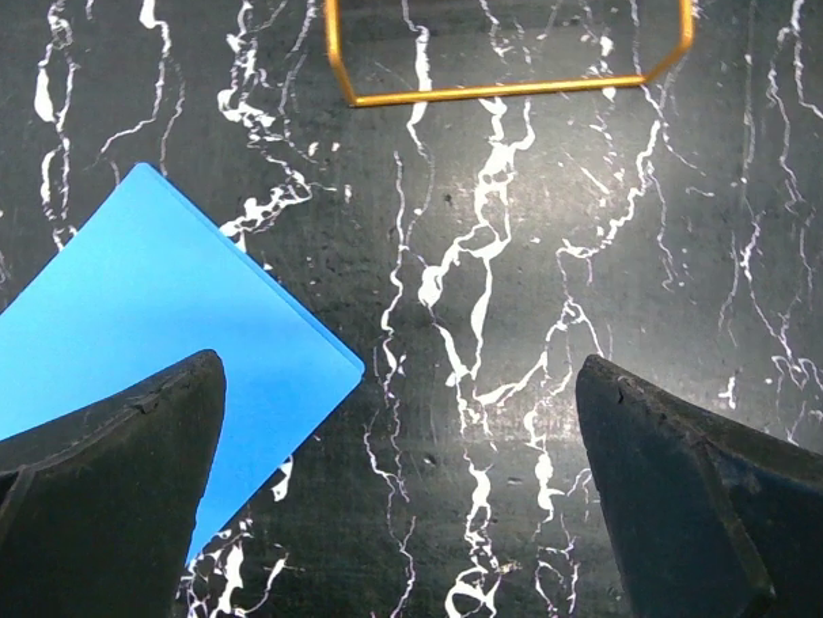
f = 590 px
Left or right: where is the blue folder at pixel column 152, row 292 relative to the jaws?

left

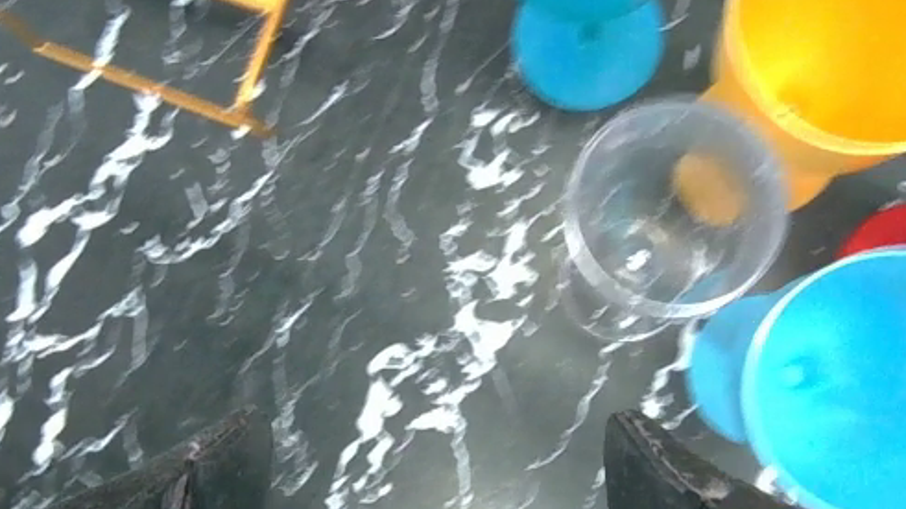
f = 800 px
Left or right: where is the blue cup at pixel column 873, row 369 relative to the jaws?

right

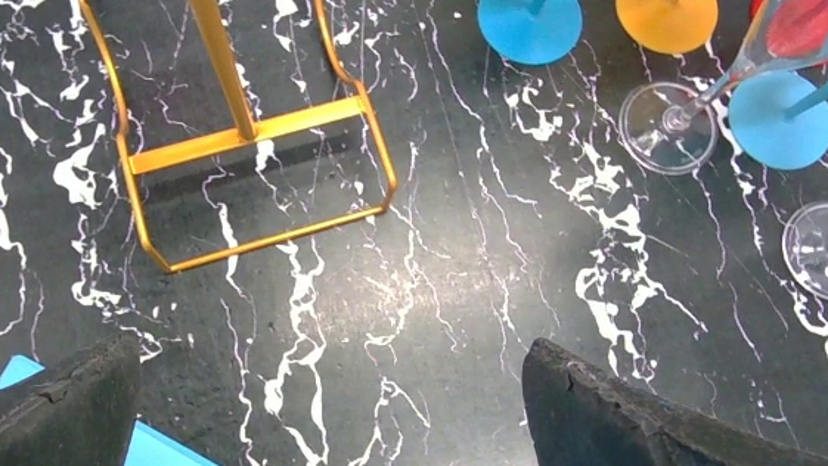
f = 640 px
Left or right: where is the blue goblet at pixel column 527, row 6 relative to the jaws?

right

